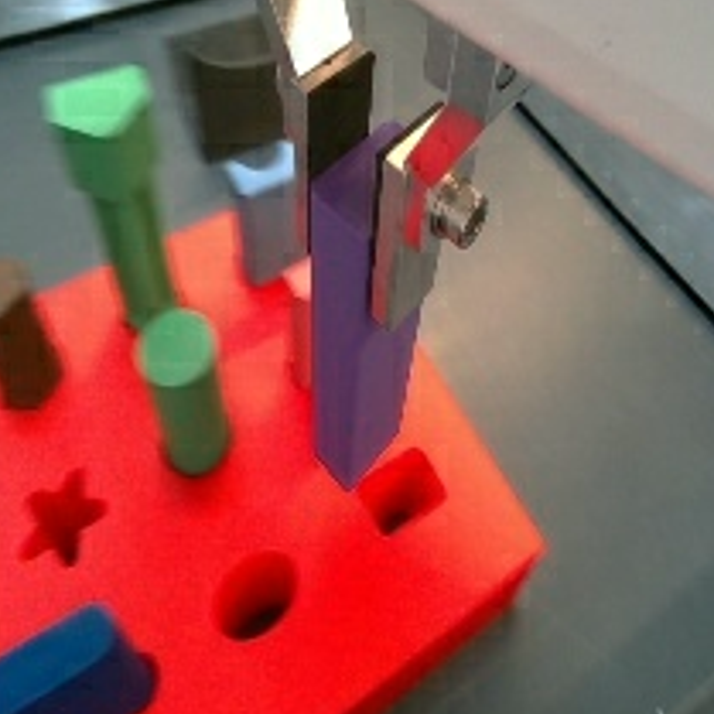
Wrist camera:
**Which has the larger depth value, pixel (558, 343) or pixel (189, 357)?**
Pixel (558, 343)

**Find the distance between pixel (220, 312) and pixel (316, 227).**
About 0.171 meters

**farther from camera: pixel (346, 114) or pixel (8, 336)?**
Pixel (8, 336)

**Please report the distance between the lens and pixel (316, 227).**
About 0.142 meters

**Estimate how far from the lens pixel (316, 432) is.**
About 0.206 meters

